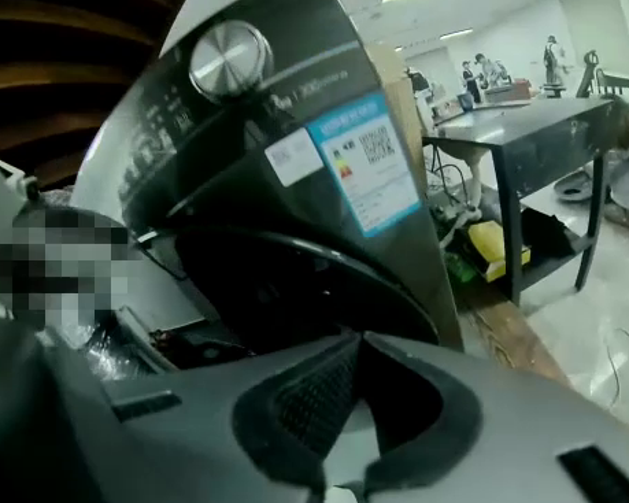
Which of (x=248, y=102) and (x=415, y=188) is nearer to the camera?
(x=248, y=102)

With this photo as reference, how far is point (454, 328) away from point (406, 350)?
254 mm

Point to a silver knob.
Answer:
(229,56)

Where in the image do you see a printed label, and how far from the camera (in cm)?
[370, 167], 15.8 cm

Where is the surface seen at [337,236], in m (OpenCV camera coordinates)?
(0.021, -0.014, 0.186)

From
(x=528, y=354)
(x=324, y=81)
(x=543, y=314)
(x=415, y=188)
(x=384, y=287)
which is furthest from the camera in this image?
(x=543, y=314)

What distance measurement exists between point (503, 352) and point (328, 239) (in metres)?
0.656

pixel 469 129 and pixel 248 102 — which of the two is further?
pixel 469 129

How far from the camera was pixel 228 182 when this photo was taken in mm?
174

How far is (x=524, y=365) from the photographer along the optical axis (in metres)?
0.353

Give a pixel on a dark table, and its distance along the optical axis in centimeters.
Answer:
[528, 133], 23.7 centimeters

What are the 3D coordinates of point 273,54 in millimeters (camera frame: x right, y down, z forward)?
(-41, -151, 124)

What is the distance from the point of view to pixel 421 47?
2531 mm

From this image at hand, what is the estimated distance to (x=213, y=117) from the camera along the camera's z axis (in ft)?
0.493

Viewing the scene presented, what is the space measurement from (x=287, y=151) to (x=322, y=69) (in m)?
0.071

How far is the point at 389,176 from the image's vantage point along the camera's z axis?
16.0cm

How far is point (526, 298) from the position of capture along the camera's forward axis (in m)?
0.629

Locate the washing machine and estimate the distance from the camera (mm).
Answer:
(322, 119), 144 mm

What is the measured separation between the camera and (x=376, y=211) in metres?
0.173

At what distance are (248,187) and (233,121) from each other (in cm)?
5.6

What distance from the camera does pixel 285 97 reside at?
5.48 inches
